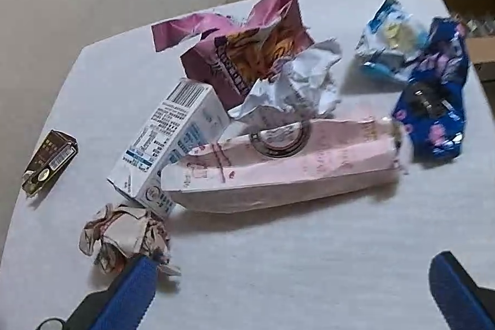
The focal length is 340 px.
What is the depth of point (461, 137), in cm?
23.9
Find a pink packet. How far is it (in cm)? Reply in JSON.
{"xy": [285, 168], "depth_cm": 23.4}
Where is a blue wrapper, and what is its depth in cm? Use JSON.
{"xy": [436, 96], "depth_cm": 24.8}
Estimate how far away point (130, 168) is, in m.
0.240
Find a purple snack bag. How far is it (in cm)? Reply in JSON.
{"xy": [241, 47], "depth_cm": 27.1}
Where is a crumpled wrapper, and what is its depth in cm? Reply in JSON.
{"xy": [126, 233], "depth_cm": 20.3}
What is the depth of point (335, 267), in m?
0.226
